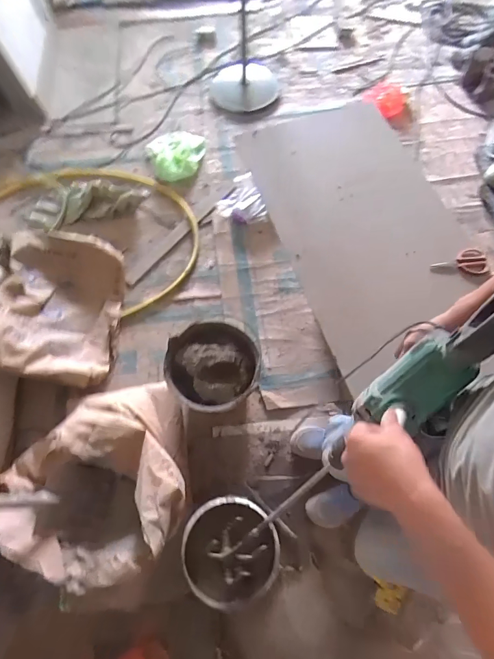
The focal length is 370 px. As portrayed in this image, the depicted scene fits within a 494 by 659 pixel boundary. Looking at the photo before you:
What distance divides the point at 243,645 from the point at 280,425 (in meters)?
0.658

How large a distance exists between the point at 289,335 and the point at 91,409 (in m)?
0.778

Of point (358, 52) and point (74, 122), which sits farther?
point (358, 52)

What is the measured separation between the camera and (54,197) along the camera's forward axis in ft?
5.915

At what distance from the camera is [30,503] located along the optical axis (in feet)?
3.075

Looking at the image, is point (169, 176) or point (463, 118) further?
point (463, 118)

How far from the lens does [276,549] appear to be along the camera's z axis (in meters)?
1.023

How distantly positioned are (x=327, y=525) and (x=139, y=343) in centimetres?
96.4

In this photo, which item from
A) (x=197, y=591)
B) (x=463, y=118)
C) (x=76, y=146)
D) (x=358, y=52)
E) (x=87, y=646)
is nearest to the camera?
(x=197, y=591)

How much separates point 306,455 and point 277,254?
844 millimetres

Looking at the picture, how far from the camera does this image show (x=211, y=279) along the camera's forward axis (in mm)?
1556

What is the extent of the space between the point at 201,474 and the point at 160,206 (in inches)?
44.65

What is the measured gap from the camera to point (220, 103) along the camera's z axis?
6.703ft

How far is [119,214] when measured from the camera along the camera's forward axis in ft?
5.502

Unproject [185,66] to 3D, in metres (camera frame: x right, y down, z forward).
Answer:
(-0.365, -1.545, 2.277)

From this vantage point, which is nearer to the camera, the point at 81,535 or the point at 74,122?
the point at 81,535

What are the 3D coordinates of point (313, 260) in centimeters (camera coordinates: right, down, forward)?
(26.5, -26.6, 149.2)

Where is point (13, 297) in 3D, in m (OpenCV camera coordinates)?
(-0.811, -0.107, 1.297)

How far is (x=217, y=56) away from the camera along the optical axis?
229.6cm

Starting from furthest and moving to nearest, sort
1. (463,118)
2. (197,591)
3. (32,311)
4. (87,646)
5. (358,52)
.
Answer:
(358,52) → (463,118) → (32,311) → (87,646) → (197,591)

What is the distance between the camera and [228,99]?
80.91 inches

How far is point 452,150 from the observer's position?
6.478ft

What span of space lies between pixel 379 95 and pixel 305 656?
245.3cm
